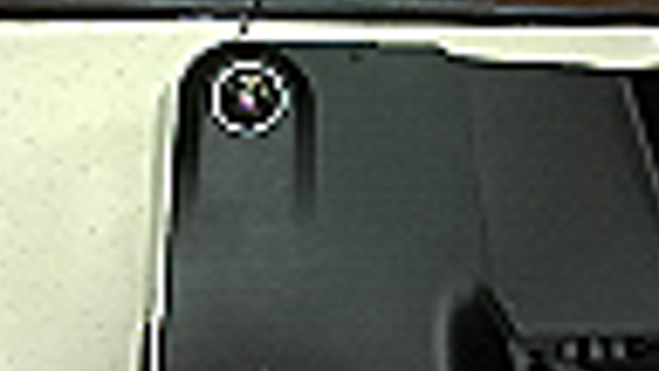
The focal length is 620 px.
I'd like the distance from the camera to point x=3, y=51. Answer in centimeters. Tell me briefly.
The depth of point x=3, y=51 is 68.7 centimeters.
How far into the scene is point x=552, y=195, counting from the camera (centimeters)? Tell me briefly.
Point x=552, y=195 is at a depth of 49.9 centimeters.
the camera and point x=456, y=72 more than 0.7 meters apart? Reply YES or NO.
NO
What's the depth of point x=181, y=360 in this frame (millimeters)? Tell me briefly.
Point x=181, y=360 sits 410 millimeters from the camera.
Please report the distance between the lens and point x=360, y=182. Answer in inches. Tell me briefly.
Point x=360, y=182 is at a depth of 17.7 inches.
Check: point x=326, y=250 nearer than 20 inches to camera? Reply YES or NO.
YES
